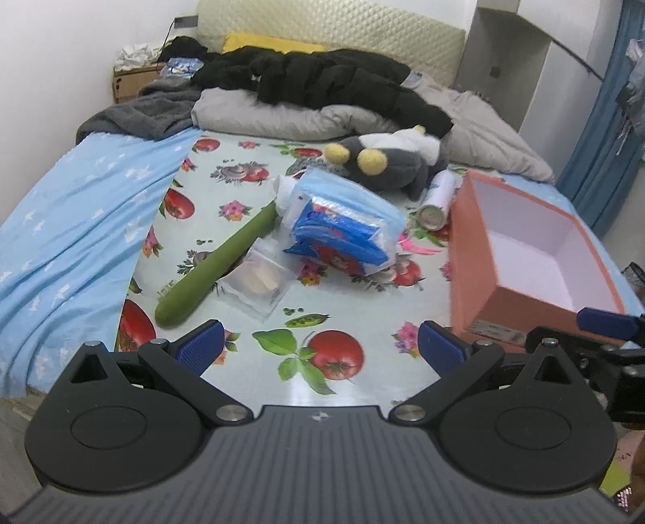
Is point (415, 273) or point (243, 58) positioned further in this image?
point (243, 58)

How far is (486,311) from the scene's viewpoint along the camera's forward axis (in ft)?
1.061

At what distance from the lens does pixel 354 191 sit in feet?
1.481

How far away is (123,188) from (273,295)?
0.406m

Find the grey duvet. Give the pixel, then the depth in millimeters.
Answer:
[281, 117], 759 millimeters

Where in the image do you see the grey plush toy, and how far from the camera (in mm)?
(398, 165), 553 mm

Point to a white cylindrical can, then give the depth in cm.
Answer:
(435, 199), 55.8 cm

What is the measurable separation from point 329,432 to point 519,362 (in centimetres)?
6.6

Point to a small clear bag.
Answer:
[258,282]

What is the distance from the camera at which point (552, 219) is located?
53.0 cm

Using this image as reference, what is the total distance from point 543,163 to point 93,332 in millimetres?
1483

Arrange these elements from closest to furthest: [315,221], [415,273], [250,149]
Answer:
[315,221] → [415,273] → [250,149]

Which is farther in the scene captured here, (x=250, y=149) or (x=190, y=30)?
(x=190, y=30)

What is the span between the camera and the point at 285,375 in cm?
31.7

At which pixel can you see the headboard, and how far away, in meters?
[331,28], 1.578 meters

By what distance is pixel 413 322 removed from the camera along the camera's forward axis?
1.310 ft

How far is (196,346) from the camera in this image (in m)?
0.108

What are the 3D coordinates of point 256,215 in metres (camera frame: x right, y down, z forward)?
(-0.104, -0.060, 0.477)

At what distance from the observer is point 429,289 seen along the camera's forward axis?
0.451m

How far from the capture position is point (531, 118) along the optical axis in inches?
63.09

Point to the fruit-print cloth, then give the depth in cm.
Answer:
(322, 306), 40.1 cm

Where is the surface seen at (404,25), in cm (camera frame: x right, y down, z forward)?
(55.5, -153.1, 154.9)

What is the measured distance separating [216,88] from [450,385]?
106.0 centimetres
